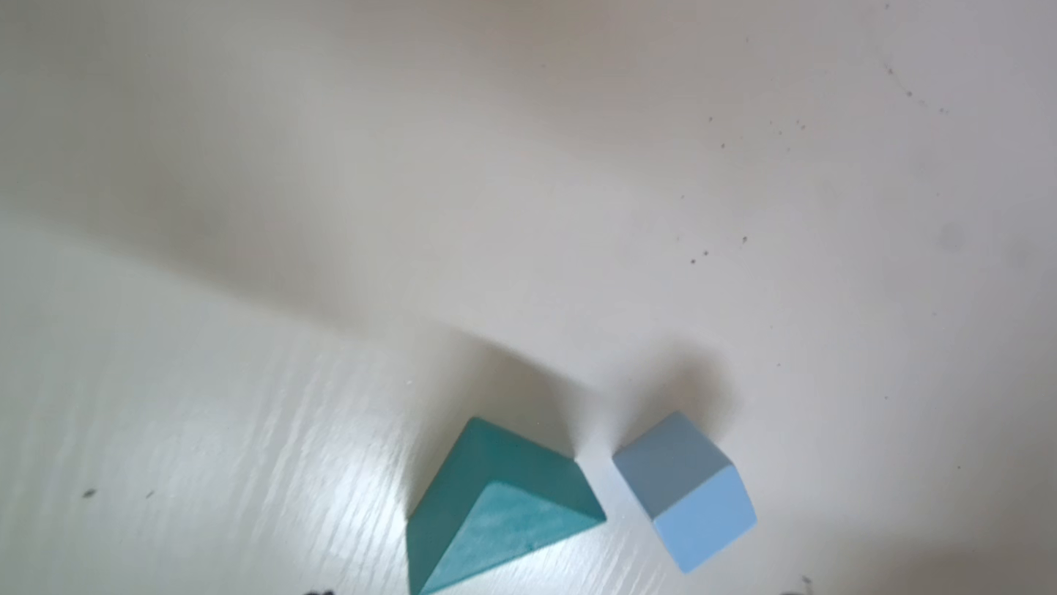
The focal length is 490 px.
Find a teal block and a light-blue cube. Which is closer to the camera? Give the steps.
Teal block: at (509, 498), depth ≈ 12.6 cm
Light-blue cube: at (680, 474), depth ≈ 15.1 cm
Compare the depths: 12.6 < 15.1
Closer: teal block
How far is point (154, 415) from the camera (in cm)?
12.0
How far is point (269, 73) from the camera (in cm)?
10.3
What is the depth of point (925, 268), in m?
0.182
